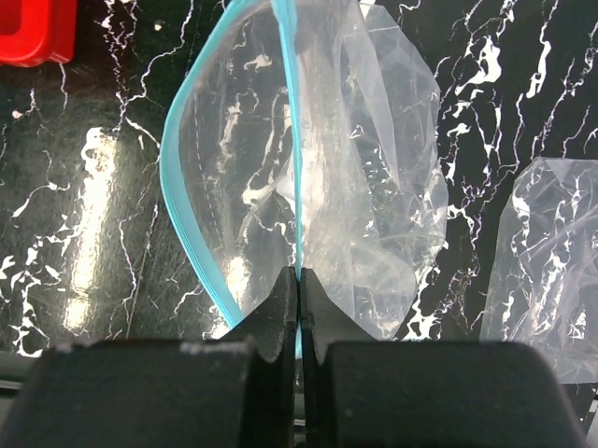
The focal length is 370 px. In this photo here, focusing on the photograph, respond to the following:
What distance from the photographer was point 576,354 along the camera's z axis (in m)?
0.400

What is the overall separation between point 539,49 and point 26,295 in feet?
1.641

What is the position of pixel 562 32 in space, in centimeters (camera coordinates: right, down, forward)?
(24.1, -18.2, 33.5)

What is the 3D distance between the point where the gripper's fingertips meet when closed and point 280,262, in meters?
0.180

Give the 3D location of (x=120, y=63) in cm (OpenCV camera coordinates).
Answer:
(-14.1, -12.7, 28.0)

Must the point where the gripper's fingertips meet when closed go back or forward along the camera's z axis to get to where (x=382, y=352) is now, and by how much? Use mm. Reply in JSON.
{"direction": "back", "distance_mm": 116}

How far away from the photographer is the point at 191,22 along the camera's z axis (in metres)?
0.283

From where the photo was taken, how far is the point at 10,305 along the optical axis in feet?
0.978

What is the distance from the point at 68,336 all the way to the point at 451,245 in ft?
1.170

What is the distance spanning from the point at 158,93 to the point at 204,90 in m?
0.036

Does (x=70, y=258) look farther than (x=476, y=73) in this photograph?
No

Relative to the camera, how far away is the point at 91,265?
0.303 metres

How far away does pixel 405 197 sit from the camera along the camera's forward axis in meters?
0.335

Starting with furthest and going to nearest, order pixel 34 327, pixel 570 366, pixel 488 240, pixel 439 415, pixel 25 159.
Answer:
pixel 570 366 > pixel 488 240 > pixel 34 327 > pixel 25 159 > pixel 439 415

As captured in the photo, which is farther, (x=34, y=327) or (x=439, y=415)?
(x=34, y=327)

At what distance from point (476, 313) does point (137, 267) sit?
0.330m

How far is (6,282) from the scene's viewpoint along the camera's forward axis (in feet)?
0.965

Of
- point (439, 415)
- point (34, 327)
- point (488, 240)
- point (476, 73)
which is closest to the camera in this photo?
point (439, 415)

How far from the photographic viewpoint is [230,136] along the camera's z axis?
304 millimetres

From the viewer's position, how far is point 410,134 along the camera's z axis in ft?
1.069

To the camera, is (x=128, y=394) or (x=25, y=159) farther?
(x=25, y=159)

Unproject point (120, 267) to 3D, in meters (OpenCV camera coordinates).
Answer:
(-0.154, 0.033, 0.307)

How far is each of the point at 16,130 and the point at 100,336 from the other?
0.586ft

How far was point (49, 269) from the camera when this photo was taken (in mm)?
298

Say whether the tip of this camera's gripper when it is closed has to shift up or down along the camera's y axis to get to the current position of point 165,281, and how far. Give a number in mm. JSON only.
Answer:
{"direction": "down", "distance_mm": 27}

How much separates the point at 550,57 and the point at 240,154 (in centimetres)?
30.2

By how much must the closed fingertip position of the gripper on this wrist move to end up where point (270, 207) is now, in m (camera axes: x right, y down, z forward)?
(-0.026, -0.037, 0.168)
